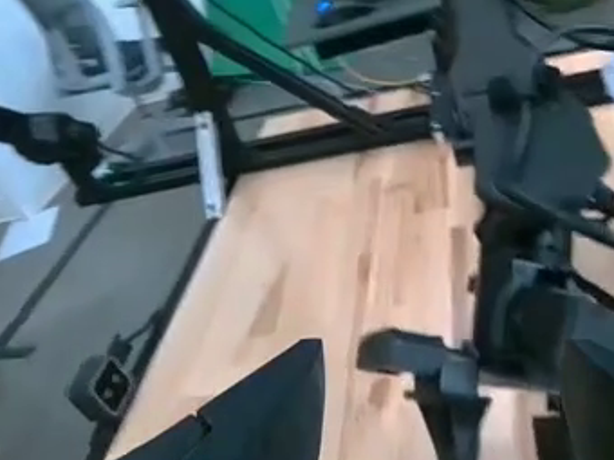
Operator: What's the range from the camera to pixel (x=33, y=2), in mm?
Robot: 2952
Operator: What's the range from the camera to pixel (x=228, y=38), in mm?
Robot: 798
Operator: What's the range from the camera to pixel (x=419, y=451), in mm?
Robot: 432
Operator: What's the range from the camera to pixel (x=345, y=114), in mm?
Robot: 844
